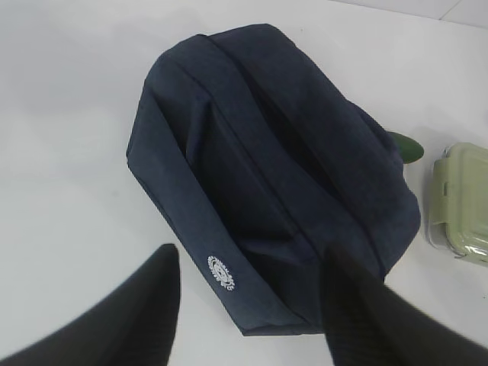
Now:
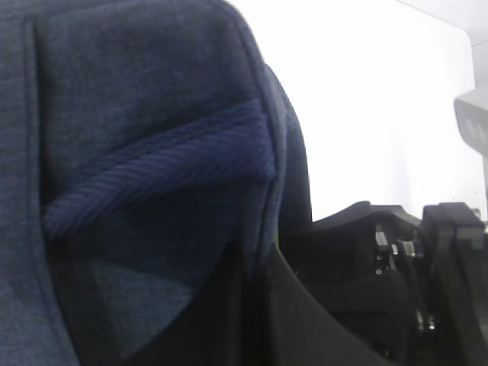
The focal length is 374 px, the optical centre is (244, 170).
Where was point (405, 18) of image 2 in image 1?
out of view
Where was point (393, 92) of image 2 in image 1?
out of view
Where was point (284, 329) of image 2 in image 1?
on the gripper
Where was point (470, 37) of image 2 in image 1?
out of view
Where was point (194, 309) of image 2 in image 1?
on the gripper
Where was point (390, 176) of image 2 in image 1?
out of view
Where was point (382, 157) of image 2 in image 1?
out of view
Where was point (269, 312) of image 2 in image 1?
on the gripper
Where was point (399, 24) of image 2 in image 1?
out of view
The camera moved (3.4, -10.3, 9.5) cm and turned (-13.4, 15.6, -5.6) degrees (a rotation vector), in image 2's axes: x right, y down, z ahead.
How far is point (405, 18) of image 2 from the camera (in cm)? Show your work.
Match in image 1: out of view, so can't triangulate
Estimated depth ≈ 60.2 cm
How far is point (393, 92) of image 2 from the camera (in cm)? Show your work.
Match in image 1: out of view, so can't triangulate
Estimated depth ≈ 56.8 cm
